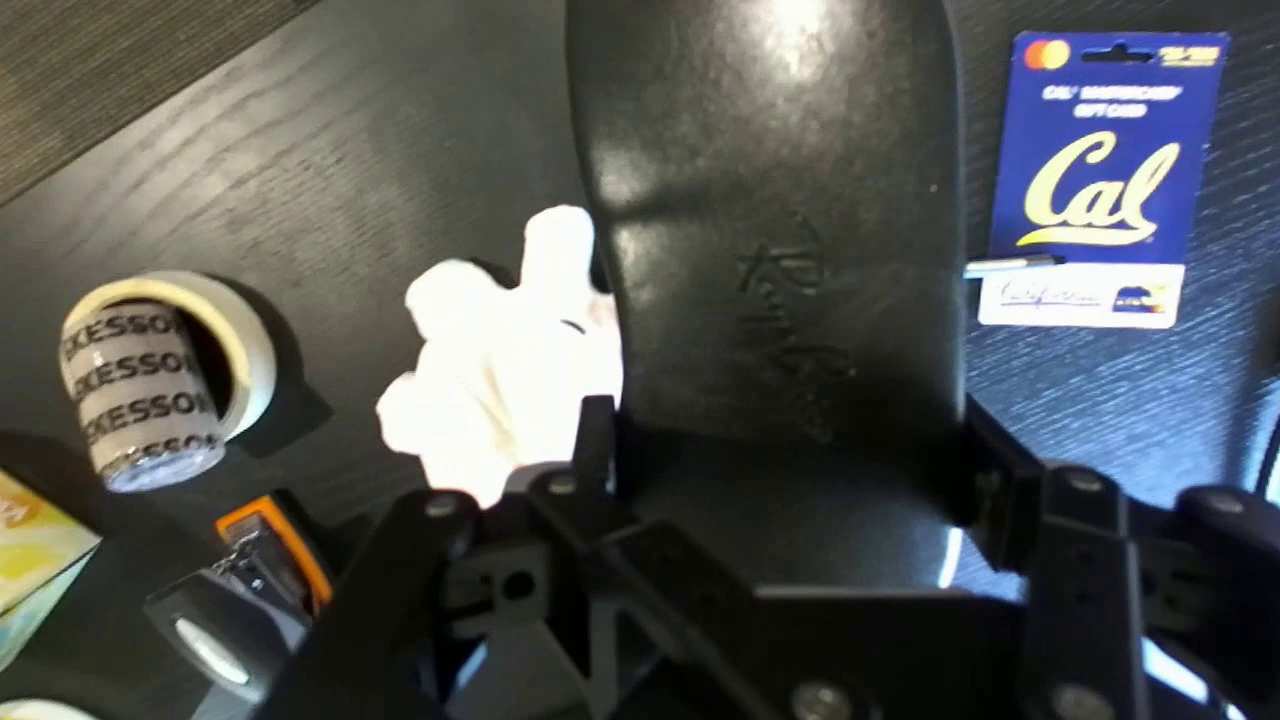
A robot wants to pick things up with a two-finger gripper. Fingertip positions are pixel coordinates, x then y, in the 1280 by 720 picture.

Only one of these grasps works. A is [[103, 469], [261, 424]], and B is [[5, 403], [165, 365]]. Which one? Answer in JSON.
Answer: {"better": "A", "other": "finger_hits_object"}

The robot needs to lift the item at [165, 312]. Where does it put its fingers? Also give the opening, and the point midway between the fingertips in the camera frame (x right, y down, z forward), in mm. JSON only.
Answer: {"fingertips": [[117, 496], [265, 422]], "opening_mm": 88, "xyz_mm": [-217, 47, 351]}

